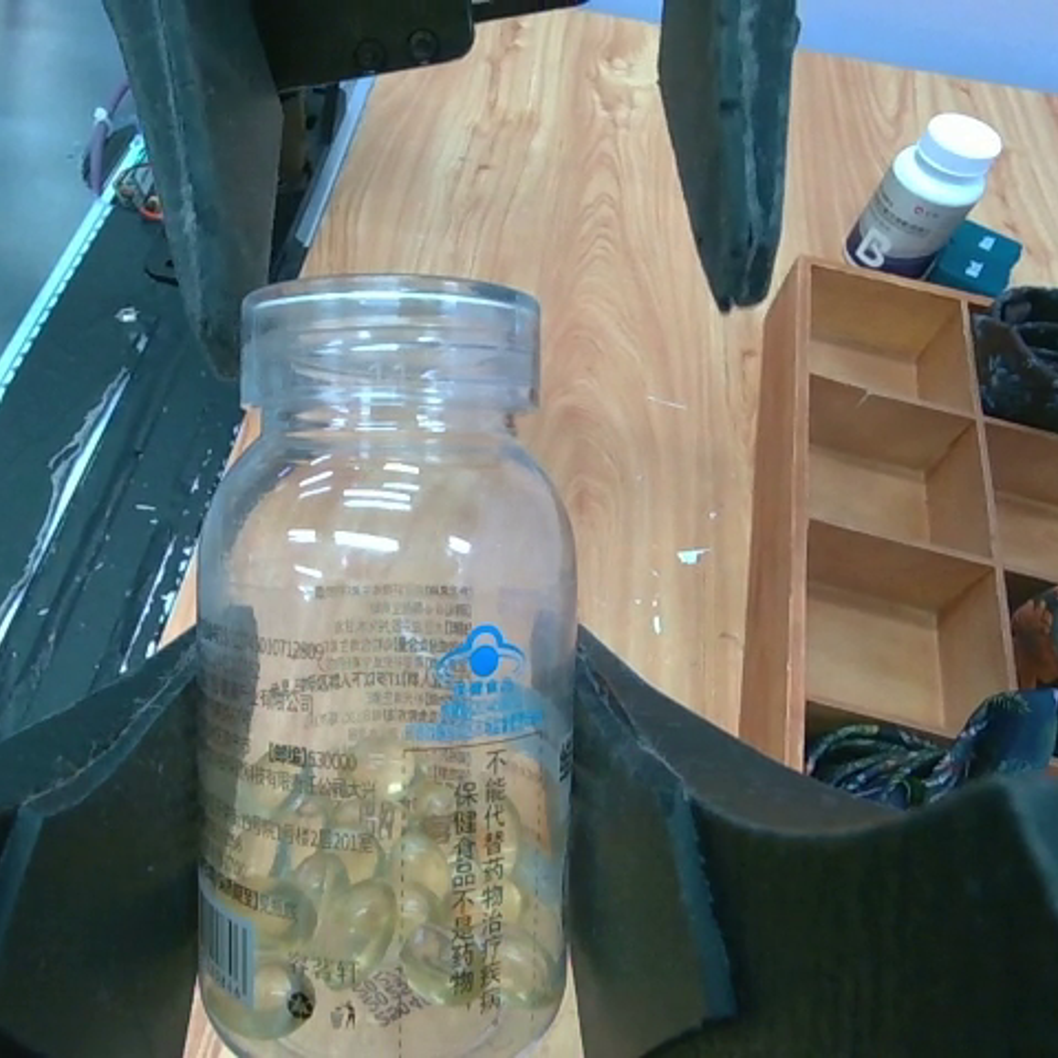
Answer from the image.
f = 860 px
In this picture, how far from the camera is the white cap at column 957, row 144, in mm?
452
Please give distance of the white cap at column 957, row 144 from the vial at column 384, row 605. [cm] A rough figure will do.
51
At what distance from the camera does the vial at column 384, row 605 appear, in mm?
92
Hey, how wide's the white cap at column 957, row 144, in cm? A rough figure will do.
4
